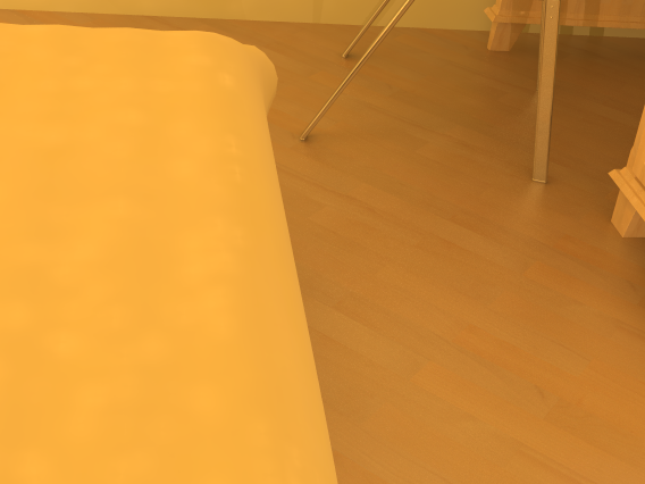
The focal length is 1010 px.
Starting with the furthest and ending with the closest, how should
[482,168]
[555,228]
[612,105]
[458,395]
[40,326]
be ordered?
[612,105]
[482,168]
[555,228]
[458,395]
[40,326]

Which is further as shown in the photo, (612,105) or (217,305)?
(612,105)

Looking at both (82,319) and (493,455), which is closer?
(82,319)

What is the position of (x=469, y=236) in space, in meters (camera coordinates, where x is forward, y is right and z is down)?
(1.94, 0.28, -0.01)

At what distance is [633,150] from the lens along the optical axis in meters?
1.94

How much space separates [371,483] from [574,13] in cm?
174

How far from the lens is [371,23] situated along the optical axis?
2.55 meters

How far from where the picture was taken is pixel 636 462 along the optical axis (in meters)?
1.47

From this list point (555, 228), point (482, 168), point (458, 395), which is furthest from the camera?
point (482, 168)

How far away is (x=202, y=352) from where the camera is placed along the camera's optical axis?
93 centimetres

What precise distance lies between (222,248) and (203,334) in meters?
0.14

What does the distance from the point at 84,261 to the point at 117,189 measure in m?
0.14

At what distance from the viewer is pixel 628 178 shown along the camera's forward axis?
76.8 inches

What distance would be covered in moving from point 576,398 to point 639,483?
18 cm

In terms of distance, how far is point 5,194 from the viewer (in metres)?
1.12

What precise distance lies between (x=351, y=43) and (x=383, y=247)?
0.88 metres

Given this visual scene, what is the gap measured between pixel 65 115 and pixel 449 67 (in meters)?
1.53

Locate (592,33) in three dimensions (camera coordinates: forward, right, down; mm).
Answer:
(2942, 805, -621)

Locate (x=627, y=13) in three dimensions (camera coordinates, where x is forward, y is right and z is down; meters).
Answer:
(2.74, 0.85, -0.64)

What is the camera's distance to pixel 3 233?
1056 mm

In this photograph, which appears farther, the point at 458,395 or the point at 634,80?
the point at 634,80

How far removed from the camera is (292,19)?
2787mm

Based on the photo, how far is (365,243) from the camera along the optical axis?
6.19 ft
